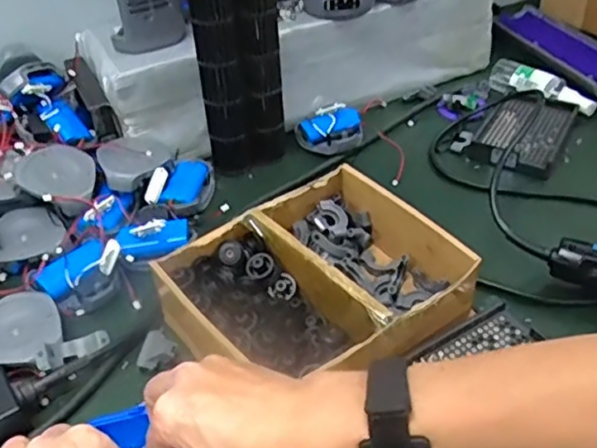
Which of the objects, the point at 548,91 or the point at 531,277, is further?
the point at 548,91

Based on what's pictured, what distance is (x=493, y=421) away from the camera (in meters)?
0.298

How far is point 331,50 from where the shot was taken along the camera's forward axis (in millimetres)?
740

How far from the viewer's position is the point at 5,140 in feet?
2.105

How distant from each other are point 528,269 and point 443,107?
11.70 inches

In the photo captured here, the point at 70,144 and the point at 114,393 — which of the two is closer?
the point at 114,393

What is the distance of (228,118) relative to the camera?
2.164 ft

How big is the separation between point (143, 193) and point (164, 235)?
0.250 feet

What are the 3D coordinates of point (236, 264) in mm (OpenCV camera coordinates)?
(-52, 34, 524)

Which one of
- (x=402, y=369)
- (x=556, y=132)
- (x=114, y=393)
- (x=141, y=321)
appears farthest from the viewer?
(x=556, y=132)

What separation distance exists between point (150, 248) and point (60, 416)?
0.171 meters

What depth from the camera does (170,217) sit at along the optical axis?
625 millimetres

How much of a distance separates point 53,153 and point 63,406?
10.32 inches

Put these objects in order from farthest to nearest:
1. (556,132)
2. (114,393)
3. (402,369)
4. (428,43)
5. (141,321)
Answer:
1. (428,43)
2. (556,132)
3. (141,321)
4. (114,393)
5. (402,369)

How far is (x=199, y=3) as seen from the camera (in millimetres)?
580

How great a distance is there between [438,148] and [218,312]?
0.357m

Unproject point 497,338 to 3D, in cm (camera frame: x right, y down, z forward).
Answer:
(15.7, 9.0, 49.1)

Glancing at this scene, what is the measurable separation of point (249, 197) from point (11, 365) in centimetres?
29.4

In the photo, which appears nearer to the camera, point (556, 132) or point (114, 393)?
point (114, 393)

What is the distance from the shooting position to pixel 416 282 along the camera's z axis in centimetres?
54.5

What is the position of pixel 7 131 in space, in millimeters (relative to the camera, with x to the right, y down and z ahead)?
(-300, -96, 643)

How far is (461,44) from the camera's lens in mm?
835

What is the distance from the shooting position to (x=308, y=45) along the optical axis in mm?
696
